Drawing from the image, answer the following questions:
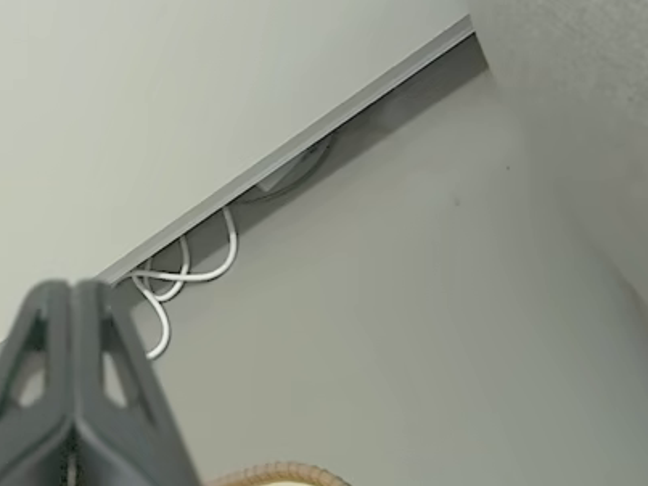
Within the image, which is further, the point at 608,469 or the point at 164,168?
the point at 164,168

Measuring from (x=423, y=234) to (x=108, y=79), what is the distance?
327mm

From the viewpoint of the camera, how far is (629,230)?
16.07 inches

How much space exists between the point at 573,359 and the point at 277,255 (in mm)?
320

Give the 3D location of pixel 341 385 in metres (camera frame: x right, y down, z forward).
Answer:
(0.013, 0.125, 0.717)

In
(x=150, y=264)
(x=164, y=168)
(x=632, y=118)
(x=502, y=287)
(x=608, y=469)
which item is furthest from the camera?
(x=150, y=264)

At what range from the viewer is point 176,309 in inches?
34.68

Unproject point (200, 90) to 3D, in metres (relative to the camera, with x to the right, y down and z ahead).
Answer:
(-0.118, -0.148, 0.766)

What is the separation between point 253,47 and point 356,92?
0.121 metres

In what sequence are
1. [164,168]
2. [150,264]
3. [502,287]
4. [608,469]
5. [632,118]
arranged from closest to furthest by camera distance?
[632,118]
[608,469]
[502,287]
[164,168]
[150,264]

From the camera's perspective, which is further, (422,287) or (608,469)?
(422,287)

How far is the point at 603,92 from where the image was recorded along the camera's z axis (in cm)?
35.6

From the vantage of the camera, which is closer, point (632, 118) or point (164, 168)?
point (632, 118)

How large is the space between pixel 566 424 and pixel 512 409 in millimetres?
38

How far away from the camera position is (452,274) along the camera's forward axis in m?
0.741

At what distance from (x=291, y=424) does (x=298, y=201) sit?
0.274m

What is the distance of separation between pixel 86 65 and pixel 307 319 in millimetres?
322

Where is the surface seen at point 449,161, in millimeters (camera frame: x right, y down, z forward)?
(113, -78, 828)

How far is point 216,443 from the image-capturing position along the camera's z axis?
2.407 ft

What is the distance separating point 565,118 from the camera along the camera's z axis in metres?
0.416

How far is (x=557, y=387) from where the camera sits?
2.080ft

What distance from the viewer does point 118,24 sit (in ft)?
2.293

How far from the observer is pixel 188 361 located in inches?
32.25
